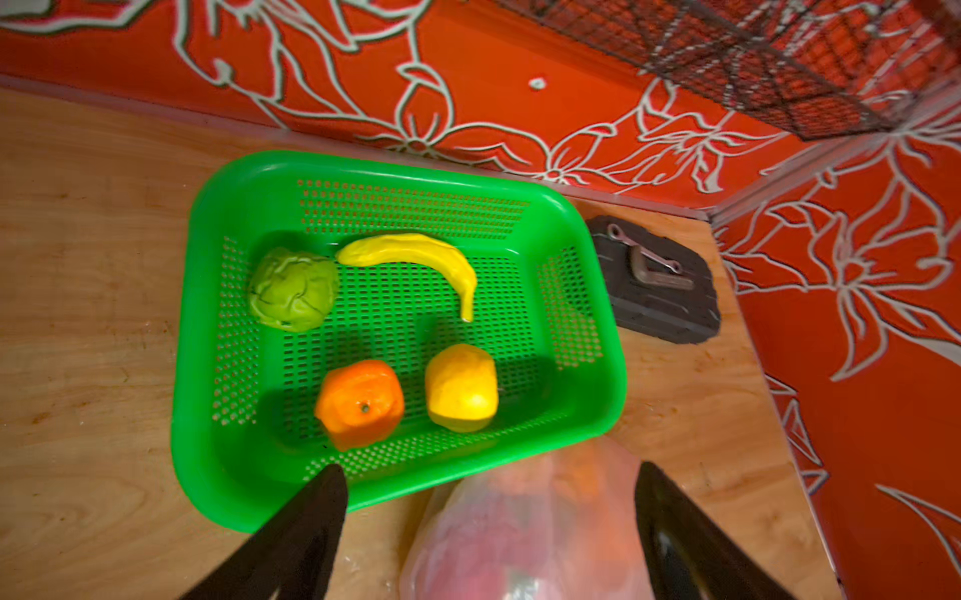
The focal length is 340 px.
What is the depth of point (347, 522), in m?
0.299
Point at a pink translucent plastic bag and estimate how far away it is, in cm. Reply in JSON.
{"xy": [532, 532], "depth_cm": 27.2}
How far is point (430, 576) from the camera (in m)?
0.263
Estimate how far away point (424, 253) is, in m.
0.380
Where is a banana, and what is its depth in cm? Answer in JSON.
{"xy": [418, 248], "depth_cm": 37.6}
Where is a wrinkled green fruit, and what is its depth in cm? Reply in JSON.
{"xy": [295, 282], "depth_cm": 27.8}
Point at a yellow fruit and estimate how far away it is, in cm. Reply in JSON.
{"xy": [462, 373], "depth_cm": 30.9}
